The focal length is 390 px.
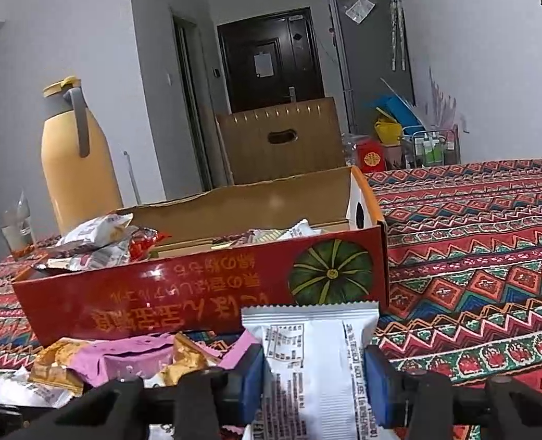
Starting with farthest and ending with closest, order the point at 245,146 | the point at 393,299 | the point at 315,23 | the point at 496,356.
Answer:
the point at 315,23 > the point at 245,146 > the point at 393,299 > the point at 496,356

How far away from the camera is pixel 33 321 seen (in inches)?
12.08

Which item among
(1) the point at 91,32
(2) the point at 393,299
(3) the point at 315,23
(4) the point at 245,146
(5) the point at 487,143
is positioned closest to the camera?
(2) the point at 393,299

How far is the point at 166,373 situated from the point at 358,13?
3164 mm

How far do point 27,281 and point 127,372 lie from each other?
0.162 metres

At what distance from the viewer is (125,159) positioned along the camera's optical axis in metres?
2.879

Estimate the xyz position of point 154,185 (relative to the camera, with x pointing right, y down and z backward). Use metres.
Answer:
(-0.901, -0.277, -2.913)

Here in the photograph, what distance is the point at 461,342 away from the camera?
0.214 meters

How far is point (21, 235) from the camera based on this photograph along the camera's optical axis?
0.692 metres

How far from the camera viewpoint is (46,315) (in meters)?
0.300

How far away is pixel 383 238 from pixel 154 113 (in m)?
2.935

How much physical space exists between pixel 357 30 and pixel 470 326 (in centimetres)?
305.5

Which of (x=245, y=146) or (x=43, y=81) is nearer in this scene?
(x=245, y=146)

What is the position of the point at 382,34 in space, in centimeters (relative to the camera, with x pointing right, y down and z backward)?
(84.0, -150.6, -276.0)

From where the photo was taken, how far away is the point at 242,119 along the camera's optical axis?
125.5cm

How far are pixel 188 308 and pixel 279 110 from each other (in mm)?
1086

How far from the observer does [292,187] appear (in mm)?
470

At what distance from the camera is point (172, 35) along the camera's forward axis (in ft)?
10.807

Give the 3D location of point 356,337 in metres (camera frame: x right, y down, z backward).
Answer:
(0.032, 0.044, -0.138)

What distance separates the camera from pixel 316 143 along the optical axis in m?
1.250

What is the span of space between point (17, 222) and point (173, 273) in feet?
2.052

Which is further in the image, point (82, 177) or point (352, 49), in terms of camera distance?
point (352, 49)

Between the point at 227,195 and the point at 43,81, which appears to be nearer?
the point at 227,195
